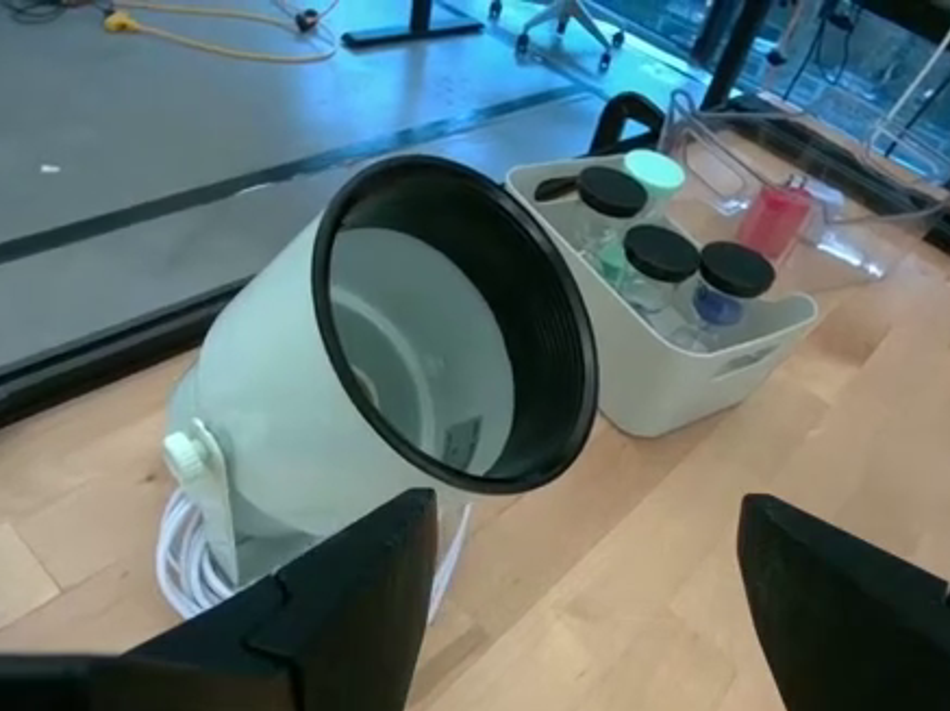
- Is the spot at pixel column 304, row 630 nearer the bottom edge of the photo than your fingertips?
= yes
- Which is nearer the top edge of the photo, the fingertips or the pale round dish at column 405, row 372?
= the pale round dish at column 405, row 372
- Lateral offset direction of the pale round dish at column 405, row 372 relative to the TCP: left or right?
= left
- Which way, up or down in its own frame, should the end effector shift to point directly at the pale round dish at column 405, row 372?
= down
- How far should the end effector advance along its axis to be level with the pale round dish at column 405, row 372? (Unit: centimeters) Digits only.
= 19.4
